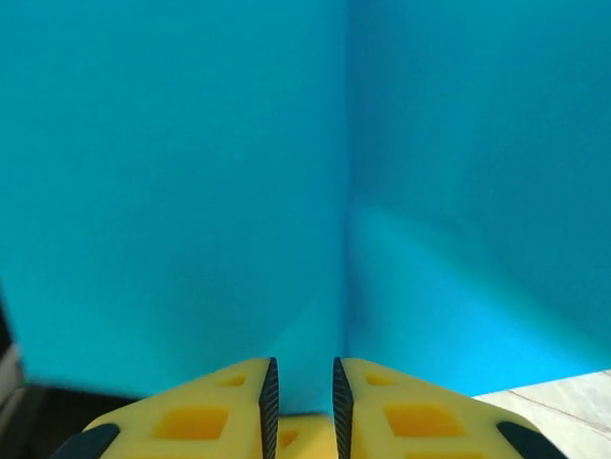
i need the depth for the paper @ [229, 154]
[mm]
98 mm
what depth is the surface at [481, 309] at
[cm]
10.9 cm
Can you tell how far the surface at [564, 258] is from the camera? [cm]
9.0 cm
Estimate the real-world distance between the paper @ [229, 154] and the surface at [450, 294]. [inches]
2.7 in
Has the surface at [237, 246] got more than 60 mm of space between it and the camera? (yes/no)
yes
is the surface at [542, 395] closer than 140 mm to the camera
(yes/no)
yes
